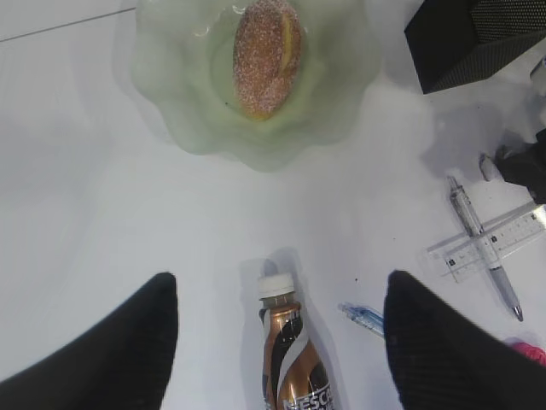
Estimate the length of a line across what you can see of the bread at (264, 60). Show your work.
True size ≈ 5.8 cm
Edge pixels: (234, 60), (299, 60)
Size in the image = 299 − 234 = 65 px
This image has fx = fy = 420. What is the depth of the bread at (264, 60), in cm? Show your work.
Distance from the camera = focal length × true size / size in the image = 420 × 5.8 / 65 = 37.5 cm
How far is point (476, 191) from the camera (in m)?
0.420
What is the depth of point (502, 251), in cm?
41.0
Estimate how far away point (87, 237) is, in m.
0.397
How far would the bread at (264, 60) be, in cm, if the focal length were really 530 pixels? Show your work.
Distance from the camera = focal length × true size / size in the image = 530 × 5.8 / 65 = 47.3 cm
